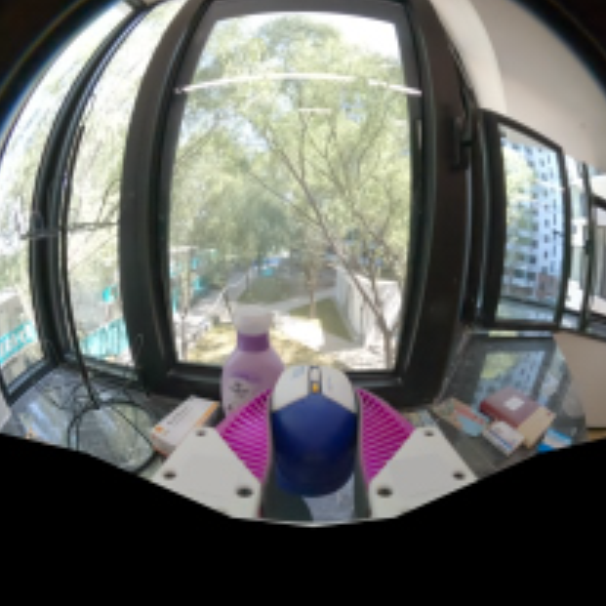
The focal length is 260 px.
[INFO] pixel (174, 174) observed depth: 44.3 cm
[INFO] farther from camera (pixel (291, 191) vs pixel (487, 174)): pixel (487, 174)
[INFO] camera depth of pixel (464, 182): 39.1 cm
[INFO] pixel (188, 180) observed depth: 45.8 cm
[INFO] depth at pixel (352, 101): 40.4 cm
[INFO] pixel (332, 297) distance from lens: 54.3 cm
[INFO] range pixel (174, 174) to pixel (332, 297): 43.8 cm
